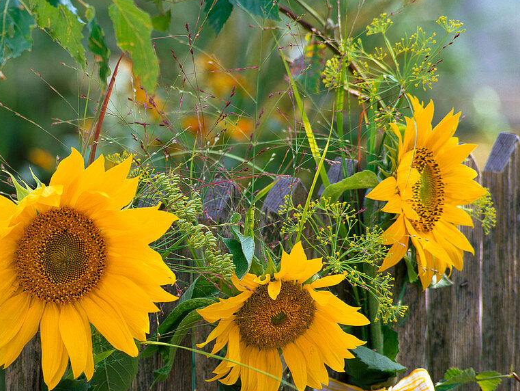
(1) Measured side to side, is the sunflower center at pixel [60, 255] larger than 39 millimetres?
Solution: Yes.
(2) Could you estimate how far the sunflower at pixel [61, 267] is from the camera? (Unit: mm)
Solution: 837 millimetres.
